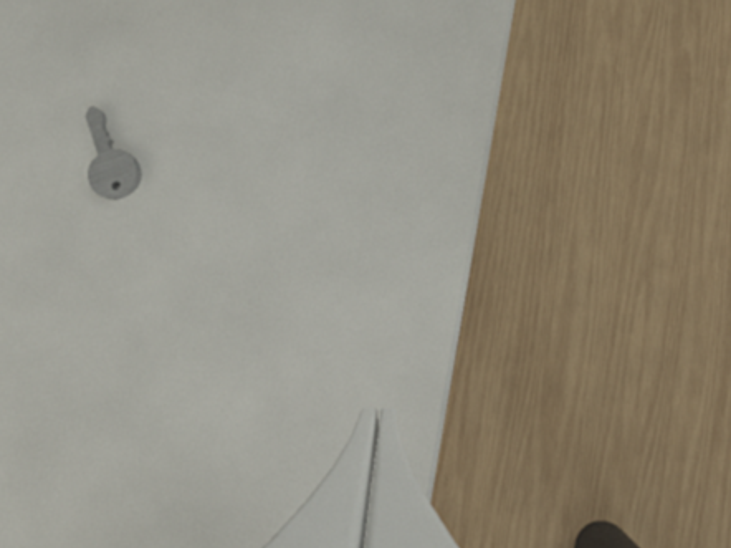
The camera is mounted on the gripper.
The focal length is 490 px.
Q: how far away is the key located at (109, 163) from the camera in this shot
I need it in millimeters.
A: approx. 218 millimeters
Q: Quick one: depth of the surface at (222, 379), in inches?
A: approx. 7.7 inches
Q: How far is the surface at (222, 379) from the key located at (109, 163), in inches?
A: approx. 4.0 inches
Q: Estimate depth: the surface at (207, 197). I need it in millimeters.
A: approx. 211 millimeters
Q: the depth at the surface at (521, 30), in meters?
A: approx. 0.899 meters
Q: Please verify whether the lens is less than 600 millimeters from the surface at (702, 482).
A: no
